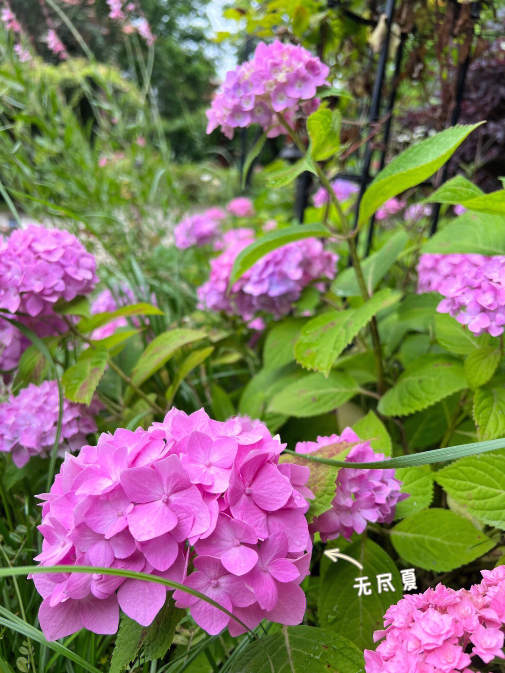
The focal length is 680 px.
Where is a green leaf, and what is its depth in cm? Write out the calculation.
Pixel: (411, 168)
Edge pixels: (357, 223), (481, 122)
Span in pixels = sqrt((481 - 357)**2 + (223 - 122)**2) = 160 px
True span ~ 13.0 cm
Depth = focal length * true span / span in pixels = 680 * 13.0 / 160 = 55.2 cm
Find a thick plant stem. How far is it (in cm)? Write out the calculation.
Pixel: (351, 249)
Edge pixels: (279, 112), (384, 389)
Span in pixels = sqrt((384 - 279)**2 + (389 - 112)**2) = 296 px
True span ~ 27.9 cm
Depth = focal length * true span / span in pixels = 680 * 27.9 / 296 = 64.1 cm
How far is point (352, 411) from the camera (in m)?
0.697
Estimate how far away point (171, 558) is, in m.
0.375
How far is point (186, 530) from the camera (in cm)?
37.4
